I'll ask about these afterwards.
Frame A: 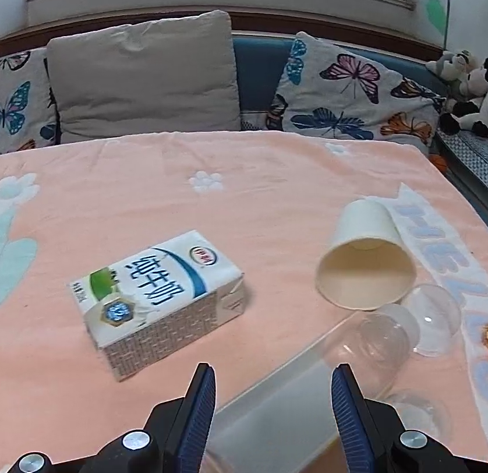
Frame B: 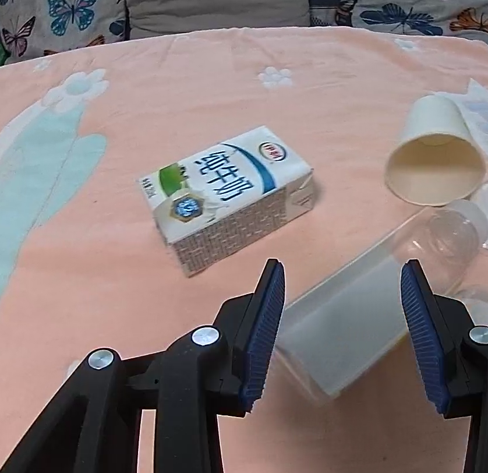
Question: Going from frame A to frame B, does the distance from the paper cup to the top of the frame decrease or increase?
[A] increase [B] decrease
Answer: [B]

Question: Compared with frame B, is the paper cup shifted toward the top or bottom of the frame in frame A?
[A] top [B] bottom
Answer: [B]

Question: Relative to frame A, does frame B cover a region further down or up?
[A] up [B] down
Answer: [B]

